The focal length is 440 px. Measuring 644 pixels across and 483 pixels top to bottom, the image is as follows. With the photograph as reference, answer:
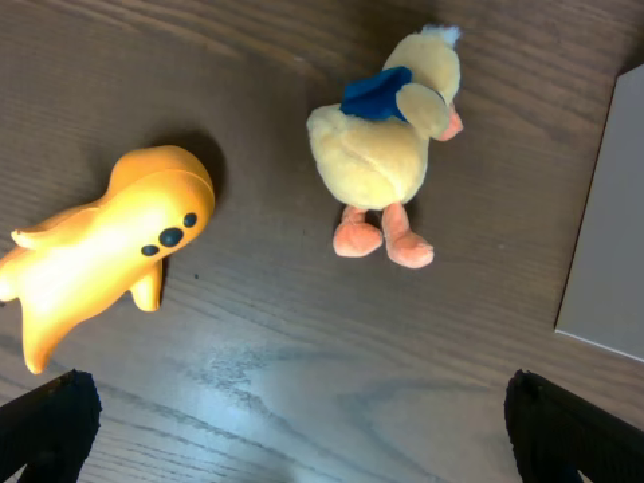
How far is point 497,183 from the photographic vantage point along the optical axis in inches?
12.28

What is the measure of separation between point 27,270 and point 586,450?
25.9cm

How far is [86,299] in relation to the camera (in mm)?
241

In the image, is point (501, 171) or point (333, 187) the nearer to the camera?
point (333, 187)

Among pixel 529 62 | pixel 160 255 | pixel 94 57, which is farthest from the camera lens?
pixel 529 62

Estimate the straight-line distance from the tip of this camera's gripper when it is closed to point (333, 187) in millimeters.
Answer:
178

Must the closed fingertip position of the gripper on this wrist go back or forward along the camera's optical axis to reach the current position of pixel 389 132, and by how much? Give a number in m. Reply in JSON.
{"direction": "forward", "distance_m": 0.151}

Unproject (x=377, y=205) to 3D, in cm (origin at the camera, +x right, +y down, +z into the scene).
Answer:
(3.3, -2.1, 26.4)

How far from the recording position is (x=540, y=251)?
0.315 m

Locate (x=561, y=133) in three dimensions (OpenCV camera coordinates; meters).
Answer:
(0.168, -0.076, 0.315)

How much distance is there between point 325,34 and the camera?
0.303 m

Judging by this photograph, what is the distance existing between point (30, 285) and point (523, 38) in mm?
355

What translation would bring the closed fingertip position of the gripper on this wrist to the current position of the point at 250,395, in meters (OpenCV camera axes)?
(-0.044, 0.073, 0.206)

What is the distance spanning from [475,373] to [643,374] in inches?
4.74

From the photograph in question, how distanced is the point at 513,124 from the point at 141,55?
0.264m

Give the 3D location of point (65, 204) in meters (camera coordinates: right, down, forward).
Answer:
(-0.178, -0.026, 0.291)

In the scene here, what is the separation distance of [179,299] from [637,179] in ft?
0.989

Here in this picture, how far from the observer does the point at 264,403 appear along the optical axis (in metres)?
0.302

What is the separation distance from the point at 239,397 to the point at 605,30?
36.5cm

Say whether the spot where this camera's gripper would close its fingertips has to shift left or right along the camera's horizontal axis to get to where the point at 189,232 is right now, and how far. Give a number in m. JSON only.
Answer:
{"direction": "left", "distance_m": 0.069}

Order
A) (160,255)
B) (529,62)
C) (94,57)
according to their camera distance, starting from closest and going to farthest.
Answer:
(160,255)
(94,57)
(529,62)

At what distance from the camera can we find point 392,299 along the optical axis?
12.11 inches

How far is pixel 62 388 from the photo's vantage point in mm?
81

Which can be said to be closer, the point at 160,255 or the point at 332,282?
the point at 160,255

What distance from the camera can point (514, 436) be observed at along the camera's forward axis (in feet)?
0.306

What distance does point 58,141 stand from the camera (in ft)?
0.953

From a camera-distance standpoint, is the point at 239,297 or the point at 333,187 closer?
the point at 333,187
